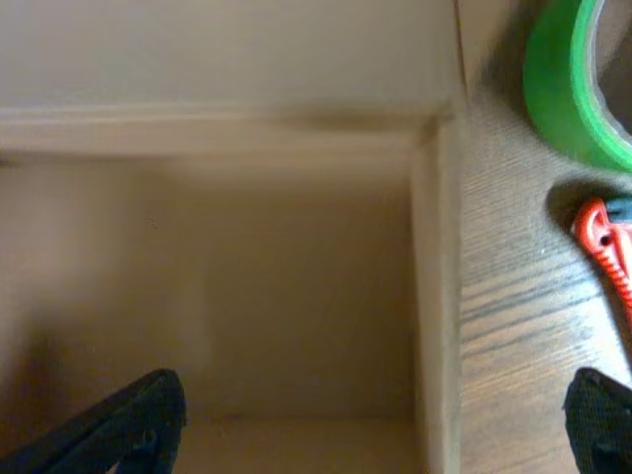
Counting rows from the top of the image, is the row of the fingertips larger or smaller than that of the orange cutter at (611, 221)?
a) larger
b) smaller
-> a
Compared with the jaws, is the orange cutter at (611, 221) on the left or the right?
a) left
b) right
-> b
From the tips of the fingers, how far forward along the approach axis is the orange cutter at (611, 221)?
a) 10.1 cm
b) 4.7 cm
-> a
